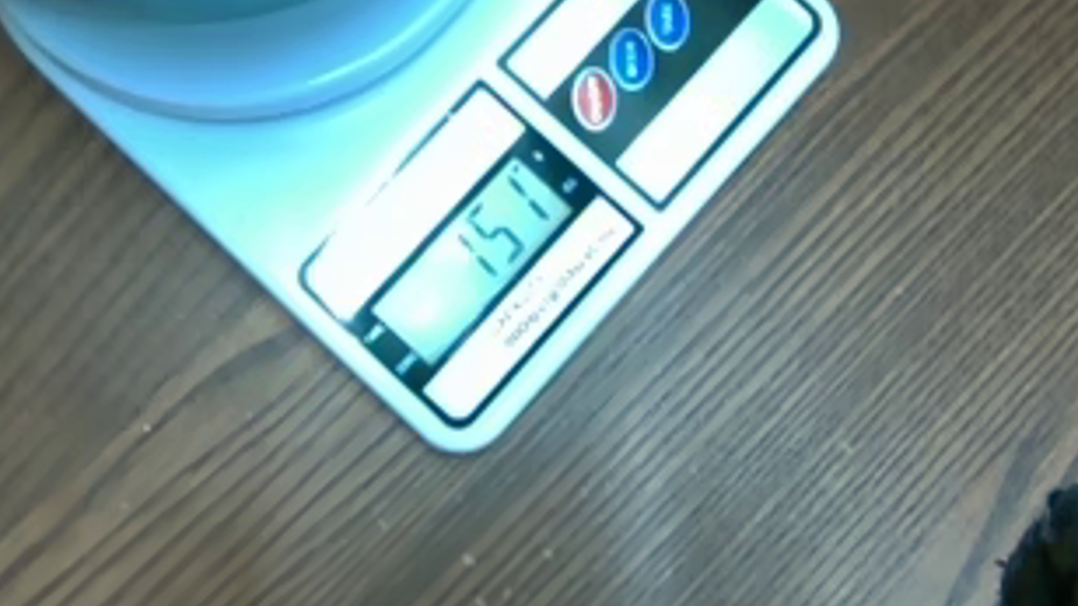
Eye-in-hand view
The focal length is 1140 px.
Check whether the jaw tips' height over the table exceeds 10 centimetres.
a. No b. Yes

b.

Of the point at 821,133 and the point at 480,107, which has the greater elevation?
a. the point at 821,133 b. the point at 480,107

b.

